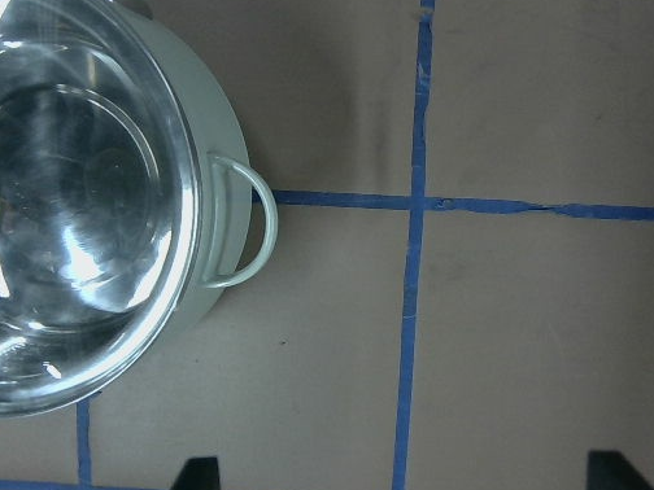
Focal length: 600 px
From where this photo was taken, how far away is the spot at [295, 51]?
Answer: 41.9 centimetres
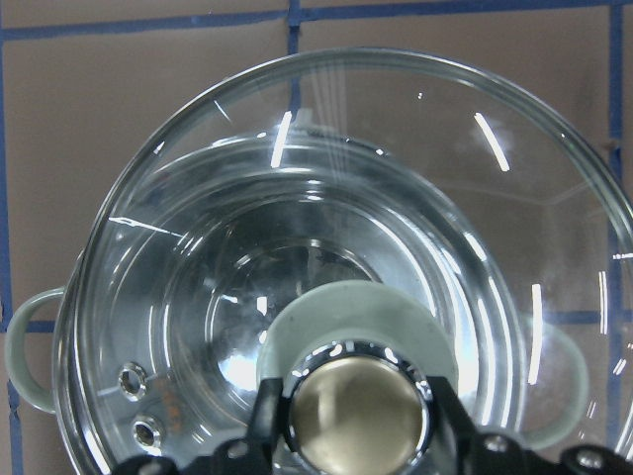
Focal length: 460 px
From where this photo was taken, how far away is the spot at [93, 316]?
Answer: 22.4 centimetres
